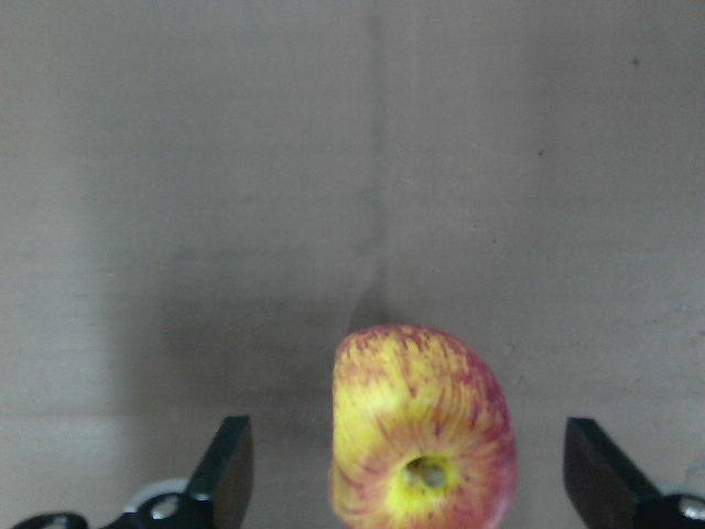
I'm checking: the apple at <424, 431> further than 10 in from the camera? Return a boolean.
false
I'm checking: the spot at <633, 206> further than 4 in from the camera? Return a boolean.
true
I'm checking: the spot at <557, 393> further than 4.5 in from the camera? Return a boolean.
true
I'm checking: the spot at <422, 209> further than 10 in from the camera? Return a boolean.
false
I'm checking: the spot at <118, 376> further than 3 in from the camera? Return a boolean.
true
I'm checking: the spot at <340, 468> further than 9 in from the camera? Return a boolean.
false
